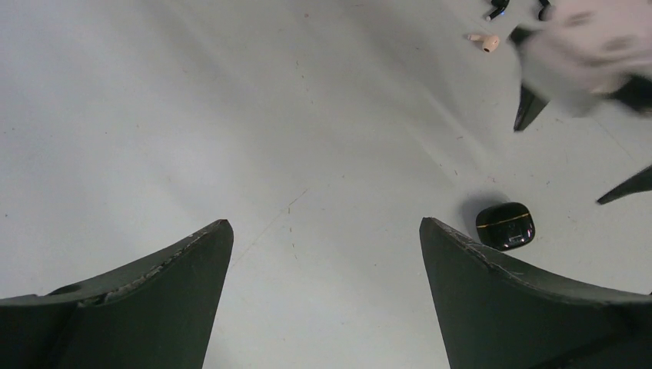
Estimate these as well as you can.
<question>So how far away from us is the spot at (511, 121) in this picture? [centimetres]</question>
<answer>34.9 cm</answer>
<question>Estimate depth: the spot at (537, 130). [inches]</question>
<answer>13.7 in</answer>
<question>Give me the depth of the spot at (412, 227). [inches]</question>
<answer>13.2 in</answer>
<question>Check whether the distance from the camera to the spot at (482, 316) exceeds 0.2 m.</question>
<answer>no</answer>
